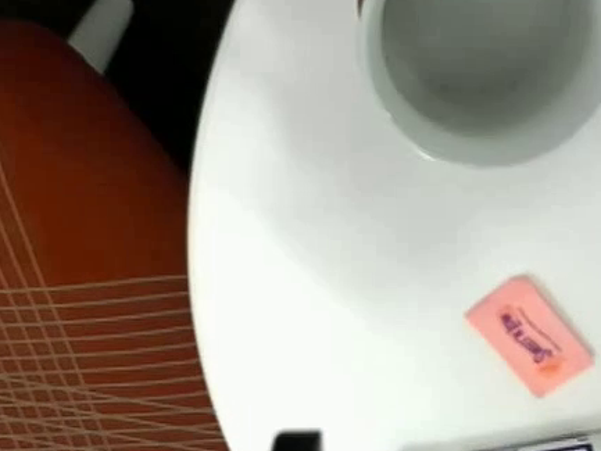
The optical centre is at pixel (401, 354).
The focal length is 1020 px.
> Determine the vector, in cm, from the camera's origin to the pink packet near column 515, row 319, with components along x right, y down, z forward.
5.3, -1.6, 48.2
